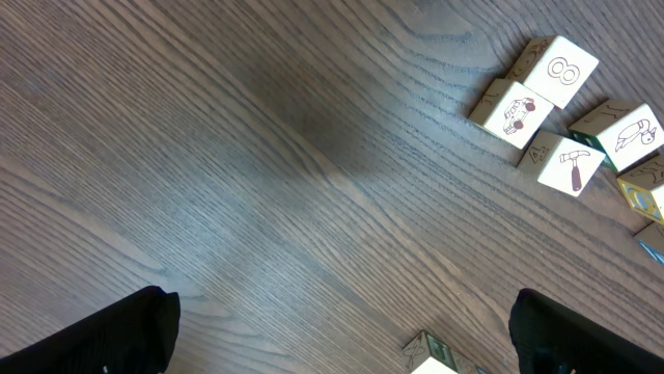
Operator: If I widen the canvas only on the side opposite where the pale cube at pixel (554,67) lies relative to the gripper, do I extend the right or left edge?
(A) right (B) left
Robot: B
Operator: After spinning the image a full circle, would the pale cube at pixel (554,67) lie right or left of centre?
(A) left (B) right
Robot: B
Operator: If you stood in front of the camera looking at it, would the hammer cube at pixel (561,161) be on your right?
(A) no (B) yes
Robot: A
